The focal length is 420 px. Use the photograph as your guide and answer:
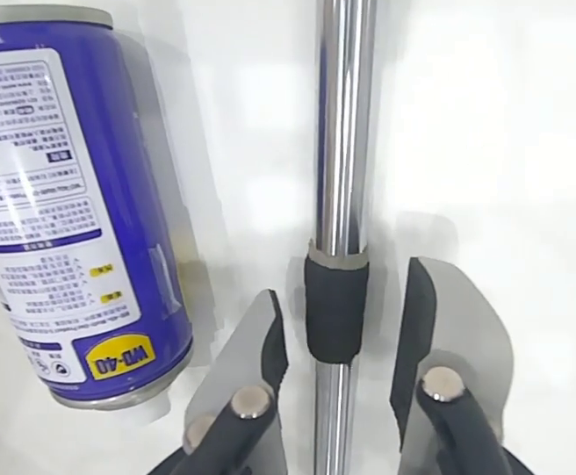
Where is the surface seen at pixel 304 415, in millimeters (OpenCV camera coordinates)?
(5, 71, 163)

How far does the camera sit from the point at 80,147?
0.324 feet

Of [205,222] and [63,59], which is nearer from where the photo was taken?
[63,59]

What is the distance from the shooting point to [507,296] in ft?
0.41

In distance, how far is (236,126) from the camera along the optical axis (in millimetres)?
126

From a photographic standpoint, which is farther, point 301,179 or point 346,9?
point 301,179

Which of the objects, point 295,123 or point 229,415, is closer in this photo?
point 229,415

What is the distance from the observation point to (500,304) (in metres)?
0.13

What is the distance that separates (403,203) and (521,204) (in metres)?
0.03

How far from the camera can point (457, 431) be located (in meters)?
0.07

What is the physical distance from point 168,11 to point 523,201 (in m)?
0.11

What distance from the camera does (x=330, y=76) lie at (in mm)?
100

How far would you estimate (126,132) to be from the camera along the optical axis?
109 mm

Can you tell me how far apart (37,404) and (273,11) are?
0.617ft

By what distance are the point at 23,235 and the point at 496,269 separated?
0.12m

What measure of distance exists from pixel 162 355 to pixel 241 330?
29 millimetres

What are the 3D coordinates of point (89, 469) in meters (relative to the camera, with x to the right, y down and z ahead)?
(-0.095, 0.111, 0.208)

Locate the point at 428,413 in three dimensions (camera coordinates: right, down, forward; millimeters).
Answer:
(25, 32, 71)

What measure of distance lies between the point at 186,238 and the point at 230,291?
0.02m

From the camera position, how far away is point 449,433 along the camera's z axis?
0.221 ft

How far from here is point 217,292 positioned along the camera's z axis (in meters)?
0.15
